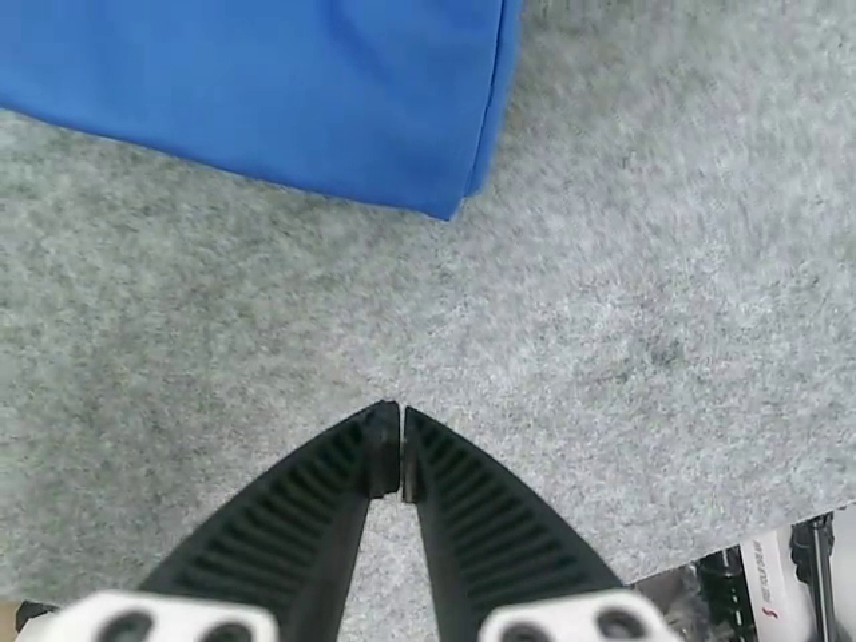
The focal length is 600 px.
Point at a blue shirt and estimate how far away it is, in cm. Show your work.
Pixel: (268, 80)
Edge pixels: (11, 110), (502, 110)
Size in pixels = 502 - 11 = 491 px
Actual size ≈ 14.1 cm
Depth = focal length · actual size / size in pixels = 600 · 14.1 / 491 = 17.2 cm
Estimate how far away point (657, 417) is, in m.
0.250
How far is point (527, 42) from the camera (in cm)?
20.3
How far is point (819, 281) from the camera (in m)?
0.244
